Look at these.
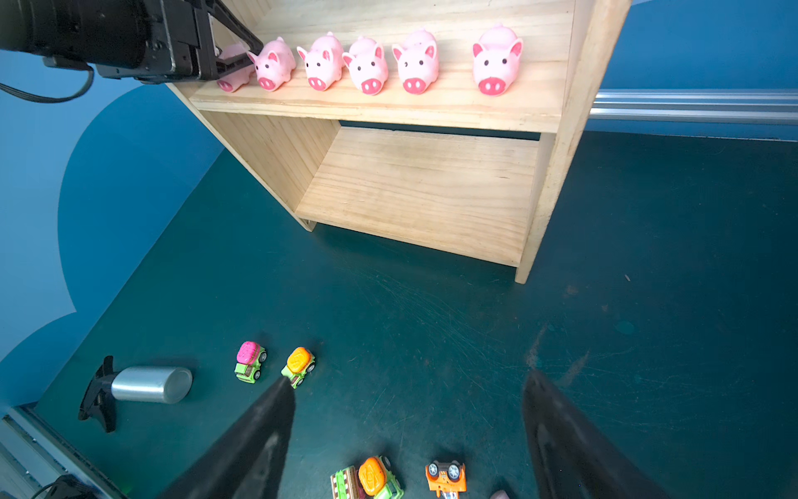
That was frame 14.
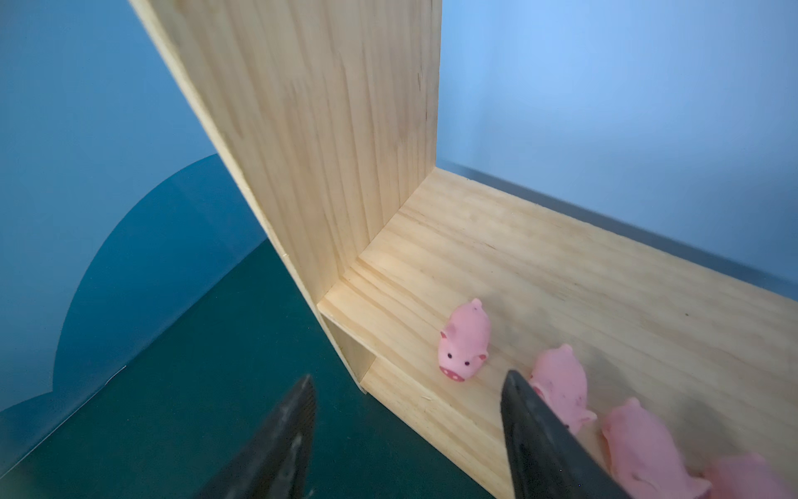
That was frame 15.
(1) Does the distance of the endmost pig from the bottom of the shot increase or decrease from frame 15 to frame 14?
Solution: Increase.
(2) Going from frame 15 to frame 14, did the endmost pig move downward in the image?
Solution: No.
